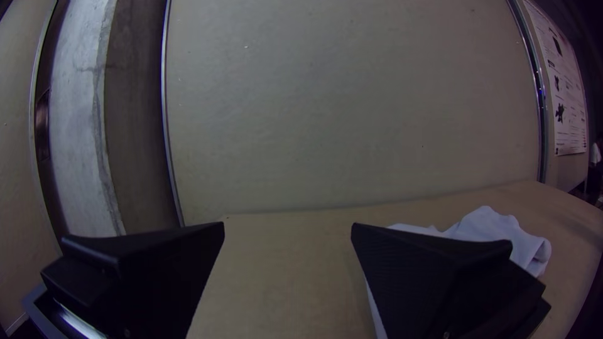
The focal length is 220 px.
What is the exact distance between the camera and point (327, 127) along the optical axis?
0.55 meters

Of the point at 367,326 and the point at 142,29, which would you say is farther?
the point at 142,29

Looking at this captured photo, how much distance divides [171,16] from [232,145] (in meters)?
0.52

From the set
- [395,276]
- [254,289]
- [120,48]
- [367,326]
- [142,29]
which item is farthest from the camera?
[142,29]

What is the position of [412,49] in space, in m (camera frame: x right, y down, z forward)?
(0.359, -0.355, 0.475)

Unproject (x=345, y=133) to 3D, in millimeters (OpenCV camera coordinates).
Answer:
(150, -101, 545)

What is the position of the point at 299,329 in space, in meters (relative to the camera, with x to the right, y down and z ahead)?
(0.012, 0.166, 0.184)

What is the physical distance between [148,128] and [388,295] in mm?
704

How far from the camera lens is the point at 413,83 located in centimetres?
49.6

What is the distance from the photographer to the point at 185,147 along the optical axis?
0.59 m

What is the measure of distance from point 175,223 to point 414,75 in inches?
34.95

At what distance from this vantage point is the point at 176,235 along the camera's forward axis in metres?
0.07

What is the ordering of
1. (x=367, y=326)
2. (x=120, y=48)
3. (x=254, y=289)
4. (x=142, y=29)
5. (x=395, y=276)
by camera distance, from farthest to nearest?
(x=142, y=29), (x=120, y=48), (x=254, y=289), (x=367, y=326), (x=395, y=276)

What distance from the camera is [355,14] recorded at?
0.47 meters

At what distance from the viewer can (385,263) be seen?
7.2cm

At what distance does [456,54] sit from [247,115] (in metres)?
0.69

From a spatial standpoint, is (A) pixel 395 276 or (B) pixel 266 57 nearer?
(A) pixel 395 276

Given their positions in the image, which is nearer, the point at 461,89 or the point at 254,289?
the point at 254,289

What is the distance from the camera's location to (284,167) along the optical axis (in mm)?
577

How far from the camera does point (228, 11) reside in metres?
0.50

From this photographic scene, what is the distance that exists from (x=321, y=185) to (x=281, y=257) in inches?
11.28

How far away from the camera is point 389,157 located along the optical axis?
543mm

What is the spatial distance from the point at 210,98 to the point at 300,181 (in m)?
0.34
